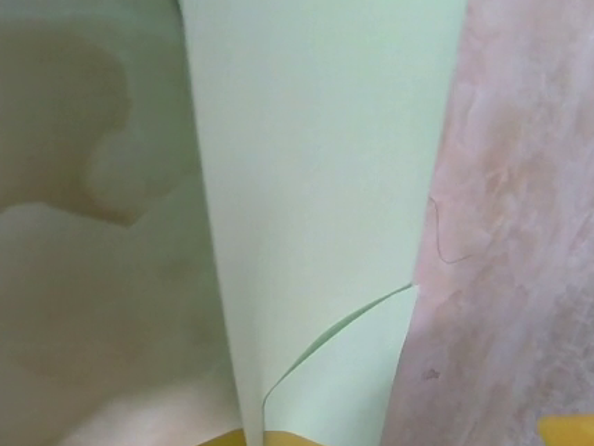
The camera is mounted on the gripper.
How far into the scene is the spot at pixel (241, 369), counting from the camera? Answer in cm. Format: JSON
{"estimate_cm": 11.5}
In this photo, does the spot at pixel (122, 78) lie less than 20 cm from the point the shot was taken from? Format: JSON
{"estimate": true}
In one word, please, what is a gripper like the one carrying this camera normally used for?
Grasping
Guess how far the spot at pixel (302, 297) is from the lens. Answer in cm. Format: JSON
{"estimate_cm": 12.3}
I want the depth gap: how far behind the spot at pixel (78, 141) is the sheet at (324, 129)? Answer in cm. Format: JSON
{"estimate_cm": 3.7}
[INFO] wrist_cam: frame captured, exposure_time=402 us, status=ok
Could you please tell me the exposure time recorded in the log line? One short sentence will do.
The recorded exposure time is 402 us.
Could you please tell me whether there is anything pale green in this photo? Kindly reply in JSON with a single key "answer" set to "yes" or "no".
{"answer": "yes"}
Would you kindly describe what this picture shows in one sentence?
A pale green, thin sheet-like material with a curved edge near the bottom lies against a mottled pinkish surface, with bits of yellow visible along the lower edge of the photo.
